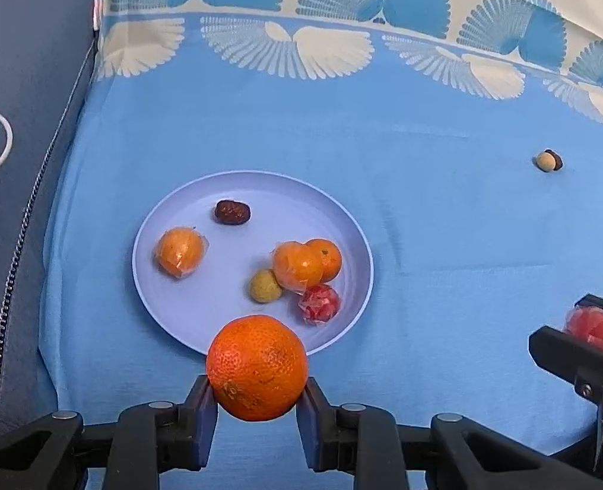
the depth at the spot at x=552, y=353?
(1) 105 mm
(2) 71 mm
(3) 155 mm
(4) 230 mm
3
Nearer to camera: the spot at x=421, y=350, or the spot at x=125, y=442?
(1) the spot at x=421, y=350
(2) the spot at x=125, y=442
2
From this vantage point, how far off is the spot at x=510, y=220?
(1) 2624 mm
(2) 474 mm
(3) 1483 mm
(4) 838 mm
2
Tell me the distance between the camera and the spot at x=45, y=24.
(1) 405 mm
(2) 975 mm
(3) 1514 mm
(4) 628 mm
1
Estimate, in the real 3D scene, the distance from the spot at x=45, y=24 to the spot at x=221, y=444.
(1) 226 mm
(2) 49 mm
(3) 485 mm
(4) 106 mm
3
What's the as-the-crow-flies distance from the spot at x=510, y=220 to the spot at x=434, y=351?
(1) 214 mm
(2) 379 mm
1
The spot at x=434, y=351 is it farther from camera than the spot at x=221, y=444?
(1) Yes
(2) No
1
Checking: how far is the spot at x=421, y=350 from the spot at x=125, y=442?
(1) 163 mm
(2) 85 mm
(3) 311 mm
3
